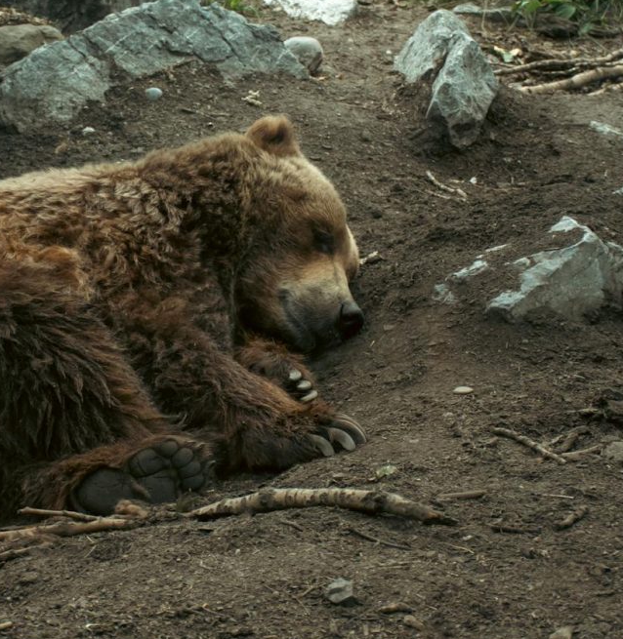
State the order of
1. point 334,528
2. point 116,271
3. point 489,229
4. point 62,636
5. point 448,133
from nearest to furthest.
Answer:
point 62,636 < point 334,528 < point 116,271 < point 489,229 < point 448,133

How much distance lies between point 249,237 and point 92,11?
3.51 metres

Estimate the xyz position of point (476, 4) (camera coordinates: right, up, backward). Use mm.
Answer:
(1247, 2388, -9649)

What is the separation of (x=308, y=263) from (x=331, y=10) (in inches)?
174

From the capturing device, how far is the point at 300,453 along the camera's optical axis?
14.9 feet

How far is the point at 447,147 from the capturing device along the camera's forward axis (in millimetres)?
7351

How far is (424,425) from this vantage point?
4.46 m

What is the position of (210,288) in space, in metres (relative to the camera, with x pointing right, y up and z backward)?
(-0.40, 0.12, -5.07)

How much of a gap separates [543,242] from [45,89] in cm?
313

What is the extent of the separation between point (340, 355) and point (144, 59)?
283 cm

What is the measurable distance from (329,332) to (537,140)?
2.42 m

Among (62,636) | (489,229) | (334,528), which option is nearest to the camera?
(62,636)

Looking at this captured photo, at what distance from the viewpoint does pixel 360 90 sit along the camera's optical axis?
8127mm

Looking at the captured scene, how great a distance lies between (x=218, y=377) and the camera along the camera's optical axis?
4.68 metres

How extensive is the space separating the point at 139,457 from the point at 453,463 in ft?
3.38

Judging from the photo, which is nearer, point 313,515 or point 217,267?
point 313,515

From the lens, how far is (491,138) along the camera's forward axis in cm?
738

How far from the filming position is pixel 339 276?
18.4ft

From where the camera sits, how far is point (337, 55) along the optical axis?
8.73 meters

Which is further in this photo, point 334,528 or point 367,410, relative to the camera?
point 367,410

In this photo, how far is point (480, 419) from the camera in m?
4.41

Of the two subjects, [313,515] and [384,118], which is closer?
[313,515]

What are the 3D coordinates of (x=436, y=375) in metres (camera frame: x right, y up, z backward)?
(0.47, -0.21, -4.91)
